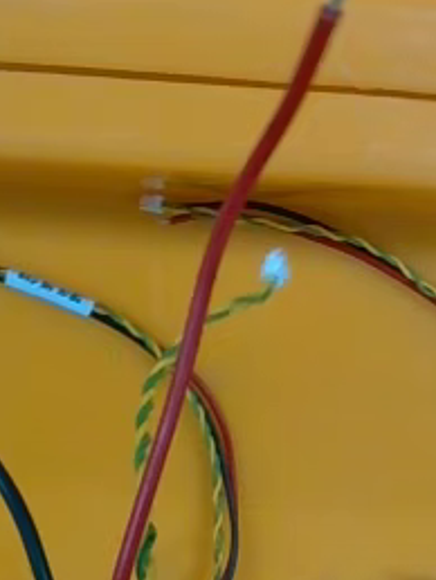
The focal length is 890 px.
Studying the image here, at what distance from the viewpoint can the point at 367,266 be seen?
0.235m

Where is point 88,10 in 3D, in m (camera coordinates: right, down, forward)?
(-0.023, -0.048, 0.162)

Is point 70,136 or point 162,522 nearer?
point 70,136

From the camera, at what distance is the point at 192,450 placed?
236 mm

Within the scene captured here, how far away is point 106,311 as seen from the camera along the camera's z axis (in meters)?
0.227

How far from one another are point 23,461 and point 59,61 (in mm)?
114

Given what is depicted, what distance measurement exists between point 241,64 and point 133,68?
1.9cm

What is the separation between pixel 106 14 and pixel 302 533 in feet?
0.476

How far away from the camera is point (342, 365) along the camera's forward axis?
0.777 ft

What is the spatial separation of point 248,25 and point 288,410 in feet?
0.350

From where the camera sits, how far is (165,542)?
0.238m

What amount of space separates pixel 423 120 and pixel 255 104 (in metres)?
0.030

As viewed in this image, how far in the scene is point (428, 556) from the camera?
0.800 ft

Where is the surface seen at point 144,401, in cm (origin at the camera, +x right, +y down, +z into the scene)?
(-1.9, 2.8, 22.4)

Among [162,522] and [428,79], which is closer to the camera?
[428,79]

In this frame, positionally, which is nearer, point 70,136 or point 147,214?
point 70,136

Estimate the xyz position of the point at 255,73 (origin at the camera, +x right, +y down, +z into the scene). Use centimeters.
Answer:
(0.6, -3.8, 16.6)

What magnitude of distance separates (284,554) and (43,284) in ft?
0.323

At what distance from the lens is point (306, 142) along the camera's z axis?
166 millimetres

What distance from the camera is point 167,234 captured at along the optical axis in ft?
0.755

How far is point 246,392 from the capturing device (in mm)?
235
